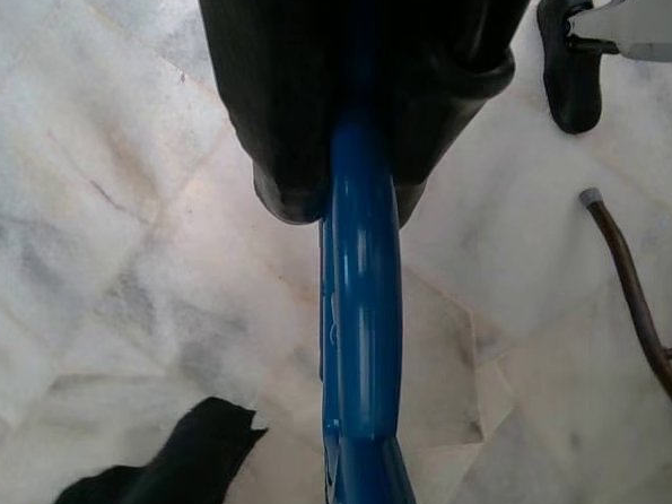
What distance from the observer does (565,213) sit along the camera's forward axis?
2.120 feet

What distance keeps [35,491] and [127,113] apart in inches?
22.72

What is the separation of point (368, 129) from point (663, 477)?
3.123 feet

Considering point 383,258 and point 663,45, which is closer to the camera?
point 383,258

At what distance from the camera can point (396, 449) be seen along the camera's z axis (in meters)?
0.067

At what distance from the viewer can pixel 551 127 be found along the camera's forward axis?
632 mm

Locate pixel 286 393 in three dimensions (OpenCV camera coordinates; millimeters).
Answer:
(-73, 208, 662)

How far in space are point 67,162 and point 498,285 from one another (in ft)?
2.070

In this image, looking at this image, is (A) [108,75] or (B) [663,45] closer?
(B) [663,45]

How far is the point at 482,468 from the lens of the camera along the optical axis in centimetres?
69.1

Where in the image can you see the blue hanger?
[360,350]

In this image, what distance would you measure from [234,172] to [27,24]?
13.06 inches

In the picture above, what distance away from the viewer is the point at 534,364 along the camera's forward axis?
676 millimetres

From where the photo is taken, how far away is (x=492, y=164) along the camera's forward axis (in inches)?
24.92

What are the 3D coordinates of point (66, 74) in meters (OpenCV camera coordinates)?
(-0.364, -0.240, 0.604)

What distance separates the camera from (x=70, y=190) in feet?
2.045

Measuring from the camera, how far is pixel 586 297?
66.6 cm

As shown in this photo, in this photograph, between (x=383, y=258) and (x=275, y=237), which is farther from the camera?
(x=275, y=237)
